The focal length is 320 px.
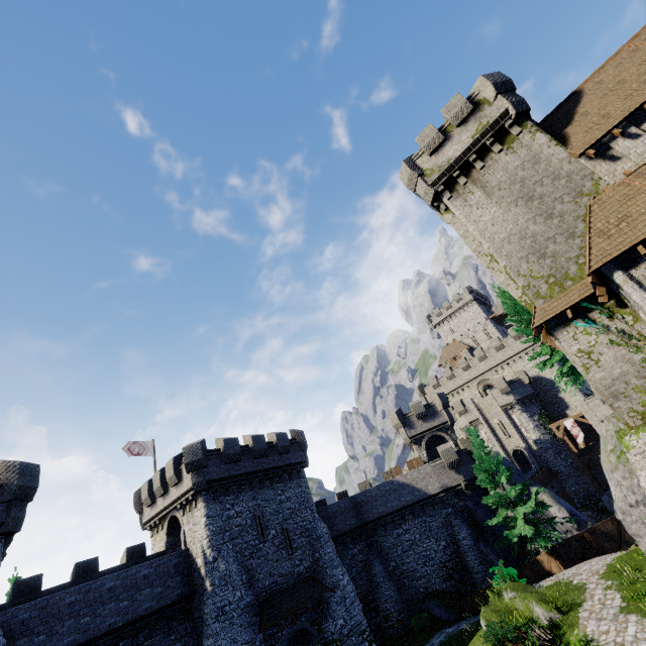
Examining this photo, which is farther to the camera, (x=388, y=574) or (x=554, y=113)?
(x=388, y=574)

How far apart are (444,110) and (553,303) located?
1423cm

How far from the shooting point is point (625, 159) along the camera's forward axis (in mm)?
15164

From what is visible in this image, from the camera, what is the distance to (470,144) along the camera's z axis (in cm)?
1992

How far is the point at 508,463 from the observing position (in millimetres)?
33875

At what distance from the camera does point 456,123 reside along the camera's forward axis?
2053cm

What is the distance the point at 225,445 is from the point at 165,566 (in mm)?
8004

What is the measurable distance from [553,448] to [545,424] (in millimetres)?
3024

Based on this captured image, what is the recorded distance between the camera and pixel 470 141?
20.0m

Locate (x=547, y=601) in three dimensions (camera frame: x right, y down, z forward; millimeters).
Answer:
(10587, 13109, 15227)

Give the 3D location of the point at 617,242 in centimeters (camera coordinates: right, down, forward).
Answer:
(1131, -308, 1241)

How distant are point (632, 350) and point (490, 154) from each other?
1316cm

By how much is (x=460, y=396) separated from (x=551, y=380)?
12953 millimetres

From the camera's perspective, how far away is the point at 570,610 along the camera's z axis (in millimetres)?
14172

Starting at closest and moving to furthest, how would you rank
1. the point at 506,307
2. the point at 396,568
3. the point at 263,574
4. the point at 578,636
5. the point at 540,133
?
1. the point at 578,636
2. the point at 540,133
3. the point at 263,574
4. the point at 506,307
5. the point at 396,568

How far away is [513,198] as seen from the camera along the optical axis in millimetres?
18344

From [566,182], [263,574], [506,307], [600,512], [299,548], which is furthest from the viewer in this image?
[600,512]

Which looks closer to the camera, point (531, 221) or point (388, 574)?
point (531, 221)

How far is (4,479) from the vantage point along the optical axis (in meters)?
16.3

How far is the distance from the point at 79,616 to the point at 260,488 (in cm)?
1193

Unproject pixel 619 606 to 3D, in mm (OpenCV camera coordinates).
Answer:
(11802, 11279, 12867)

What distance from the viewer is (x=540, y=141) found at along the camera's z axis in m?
17.8

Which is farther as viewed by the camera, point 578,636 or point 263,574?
point 263,574
